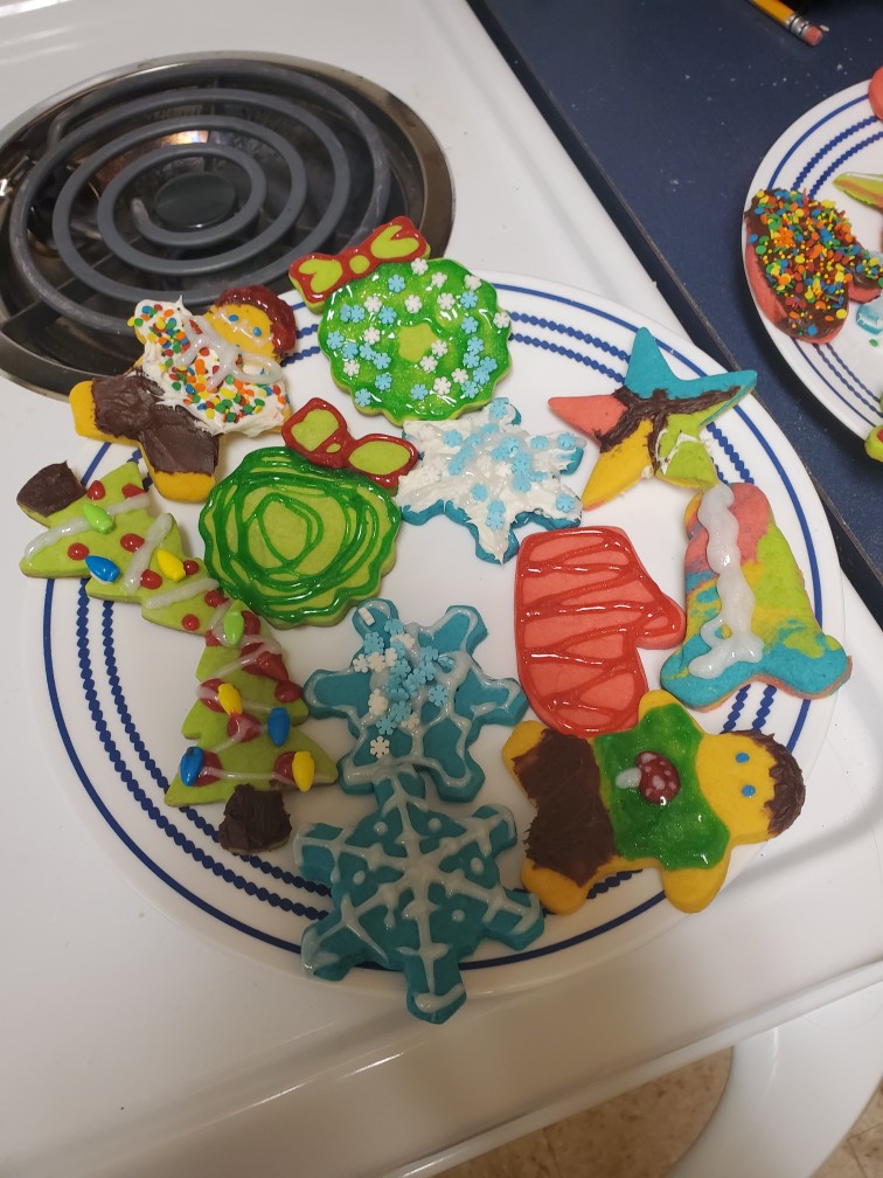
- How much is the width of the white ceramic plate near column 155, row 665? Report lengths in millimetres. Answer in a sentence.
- That'd be about 257 mm.
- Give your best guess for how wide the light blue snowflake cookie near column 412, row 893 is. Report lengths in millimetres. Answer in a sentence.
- I'd estimate 72 mm.
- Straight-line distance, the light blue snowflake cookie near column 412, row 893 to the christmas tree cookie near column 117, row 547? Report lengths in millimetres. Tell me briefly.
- Close to 149 mm.
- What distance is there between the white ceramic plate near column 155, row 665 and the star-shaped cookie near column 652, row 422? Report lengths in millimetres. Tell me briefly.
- About 185 mm apart.
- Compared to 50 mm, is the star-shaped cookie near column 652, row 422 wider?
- yes
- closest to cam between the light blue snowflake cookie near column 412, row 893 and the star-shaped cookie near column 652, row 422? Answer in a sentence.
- That's the light blue snowflake cookie.
